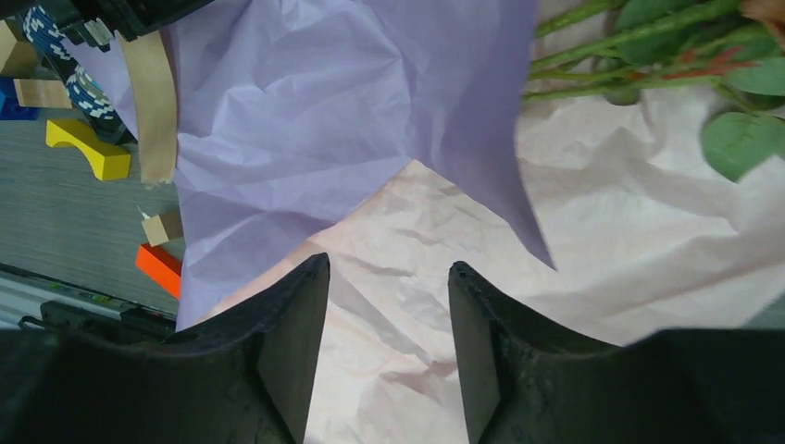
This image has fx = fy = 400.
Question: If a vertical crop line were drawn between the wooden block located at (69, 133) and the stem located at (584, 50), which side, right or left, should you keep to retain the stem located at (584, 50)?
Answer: Right

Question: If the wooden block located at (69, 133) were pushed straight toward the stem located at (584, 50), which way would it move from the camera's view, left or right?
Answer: Right

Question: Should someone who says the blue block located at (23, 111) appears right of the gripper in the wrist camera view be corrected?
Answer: Yes

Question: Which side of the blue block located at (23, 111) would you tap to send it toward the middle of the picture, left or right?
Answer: Left

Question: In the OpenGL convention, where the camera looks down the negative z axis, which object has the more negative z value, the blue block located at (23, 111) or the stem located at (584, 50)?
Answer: The blue block

